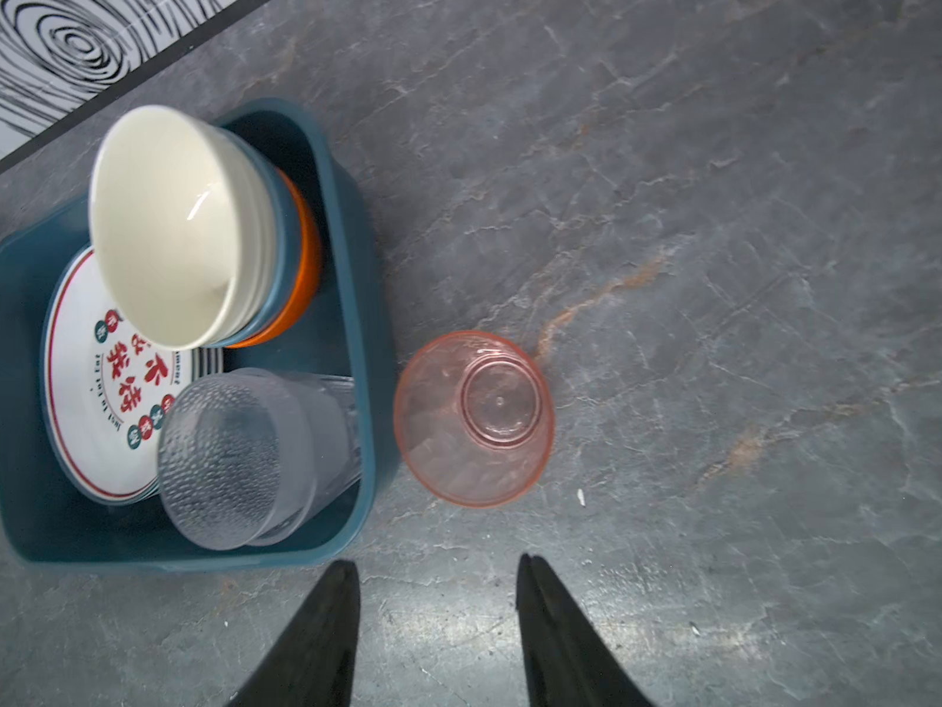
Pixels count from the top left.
Prompt: would the frosted tumbler near 258,448 travel farther from the camera or closer to it on its way to the dark teal plastic bin near 69,534?
Response: Farther

Prompt: OK, so which way does the frosted tumbler near 258,448 need to be slid to line up with the gripper, left or right in this view?
Response: Right

Prompt: In terms of the image's left and right, which way does the dark teal plastic bin near 69,534 go to reach the frosted tumbler near 258,448?
Response: Right

